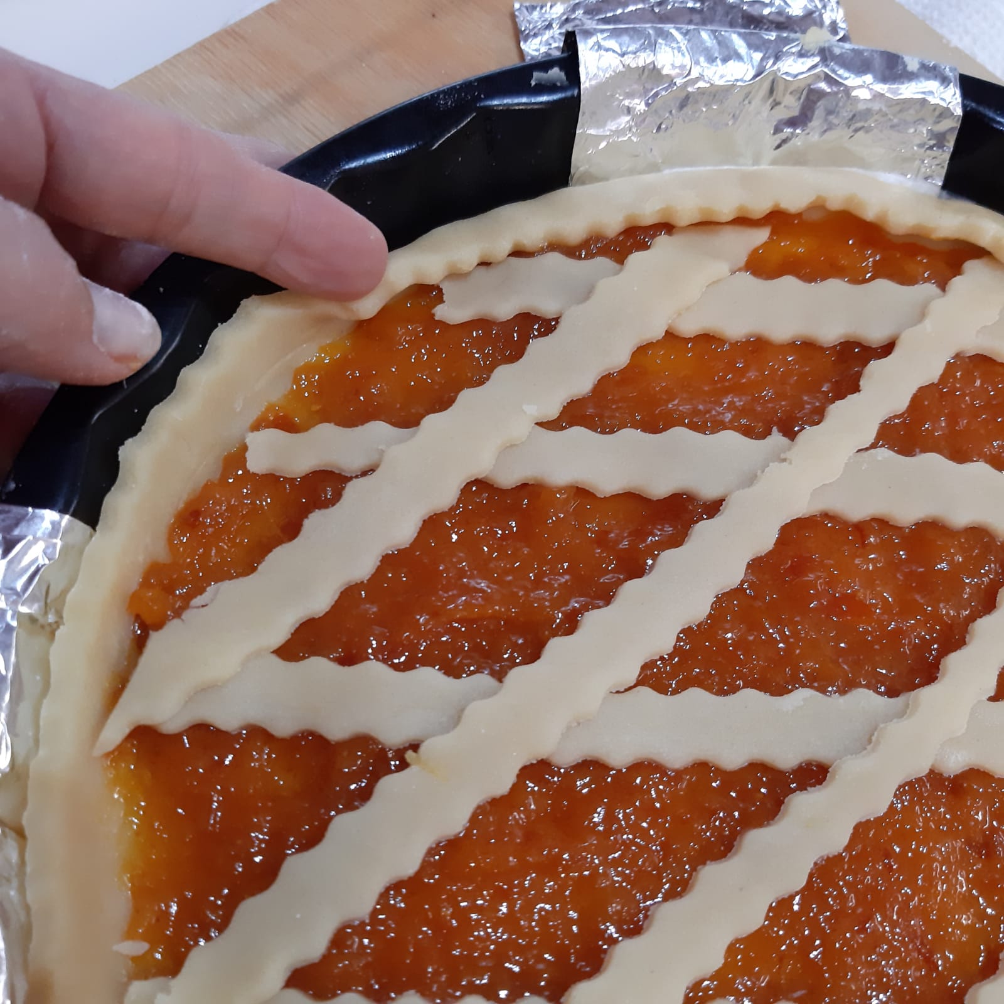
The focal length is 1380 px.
The spot at pixel 117,6 and the aluminum foil near 758,103: which of them is farther from the lens?
the spot at pixel 117,6
What distance is the spot at pixel 932,445 from the camera at? Give it in meters.
Somewhere near 0.224 meters.
Could you estimate how far the spot at pixel 378,433 is from the camera? Give it in meters.
That's 0.215 meters.
Find the real distance, not the image one, between the aluminum foil near 758,103 and the spot at pixel 932,445. Give it in meters.
Straight line: 0.063 meters.
How far away from the viewer does the spot at pixel 48,797 sit? Give it in meters.
Roughly 0.191 meters.
dist the spot at pixel 48,797 to the spot at pixel 117,6? Give it in meters.
Close to 0.176 meters.
